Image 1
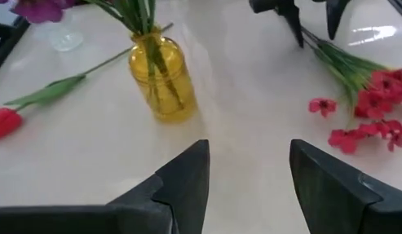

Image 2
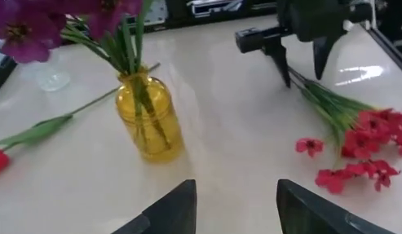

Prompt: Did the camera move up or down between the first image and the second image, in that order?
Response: up

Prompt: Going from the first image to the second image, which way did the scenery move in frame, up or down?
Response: down

